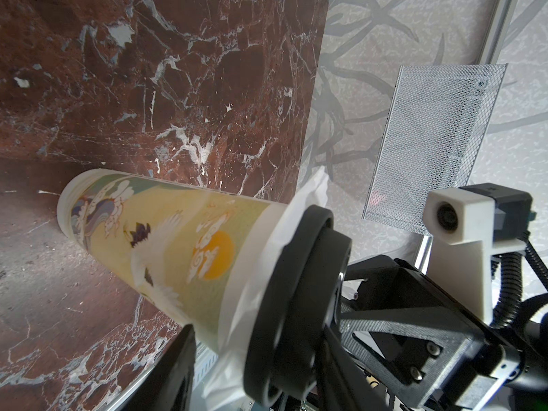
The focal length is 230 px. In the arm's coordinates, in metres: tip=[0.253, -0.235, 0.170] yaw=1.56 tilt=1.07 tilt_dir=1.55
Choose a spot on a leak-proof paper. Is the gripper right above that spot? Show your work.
Leak-proof paper: at (310, 192)
Where the gripper would land: (101, 255)
Error right in the picture ≈ 0.045 m
Error up in the picture ≈ 0.044 m
Picture right, in the arm's axes = (cos(yaw), sin(yaw)) = (cos(1.56), sin(1.56)) = (0.011, 1.000)
Picture up, in the arm's axes = (-sin(yaw), cos(yaw)) = (-1.000, 0.011)
Move = error right × picture right + error up × picture up = 0.045 × (0.011, 1.000) + 0.044 × (-1.000, 0.011) = (-0.044, 0.045) m
Target = tip + move = (0.253, -0.235) + (-0.044, 0.045) = (0.209, -0.190) m
Distance to move = √((-0.044)² + 0.045²) = 0.063 m
Lined up (within 0.02 m)? 0.063 ≥ 0.02, so no
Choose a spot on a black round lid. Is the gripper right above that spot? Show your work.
Black round lid: at (299, 284)
Where the gripper would land: (101, 255)
Error right in the picture ≈ 0.009 m
Error up in the picture ≈ 0.027 m (as if seen from straight overhead; perspective puts the point's pixel below the landing spot)
Picture right, in the arm's axes = (cos(yaw), sin(yaw)) = (cos(1.56), sin(1.56)) = (0.011, 1.000)
Picture up, in the arm's axes = (-sin(yaw), cos(yaw)) = (-1.000, 0.011)
Move = error right × picture right + error up × picture up = 0.009 × (0.011, 1.000) + 0.027 × (-1.000, 0.011) = (-0.027, 0.009) m
Target = tip + move = (0.253, -0.235) + (-0.027, 0.009) = (0.226, -0.226) m
Distance to move = √((-0.027)² + 0.009²) = 0.028 m
Lined up (within 0.02 m)? 0.028 ≥ 0.02, so no
